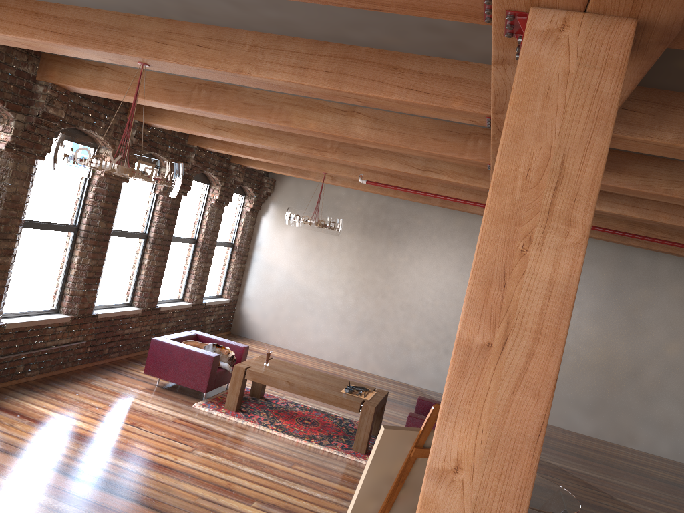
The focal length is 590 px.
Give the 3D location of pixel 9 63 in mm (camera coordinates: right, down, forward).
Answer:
(-3006, -1502, 5353)

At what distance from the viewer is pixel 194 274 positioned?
32.2 feet

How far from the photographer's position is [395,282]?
1087 cm

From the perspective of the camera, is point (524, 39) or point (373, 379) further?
point (373, 379)

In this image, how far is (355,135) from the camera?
4.86 metres

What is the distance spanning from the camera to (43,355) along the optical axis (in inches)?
262

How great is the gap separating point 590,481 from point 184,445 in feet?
16.8

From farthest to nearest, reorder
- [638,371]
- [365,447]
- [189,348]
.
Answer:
1. [638,371]
2. [189,348]
3. [365,447]

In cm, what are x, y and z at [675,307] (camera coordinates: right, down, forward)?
(549, 129, 973)

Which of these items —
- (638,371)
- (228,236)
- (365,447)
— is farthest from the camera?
(228,236)

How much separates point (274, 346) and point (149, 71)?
698cm

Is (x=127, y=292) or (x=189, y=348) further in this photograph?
(x=127, y=292)

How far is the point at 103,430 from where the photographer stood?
5652 mm

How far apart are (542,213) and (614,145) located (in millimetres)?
1851

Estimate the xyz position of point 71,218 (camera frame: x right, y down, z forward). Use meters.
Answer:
(-3.16, -0.12, 6.91)

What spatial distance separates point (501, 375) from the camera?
65.5 inches

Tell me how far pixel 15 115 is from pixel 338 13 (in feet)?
13.1

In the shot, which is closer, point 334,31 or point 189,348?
point 334,31

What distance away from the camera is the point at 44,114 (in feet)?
18.7

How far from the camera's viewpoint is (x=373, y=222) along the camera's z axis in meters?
11.1

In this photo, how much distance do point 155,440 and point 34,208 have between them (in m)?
2.78

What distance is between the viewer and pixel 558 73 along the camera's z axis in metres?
1.68

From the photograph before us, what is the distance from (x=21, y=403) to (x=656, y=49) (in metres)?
6.21
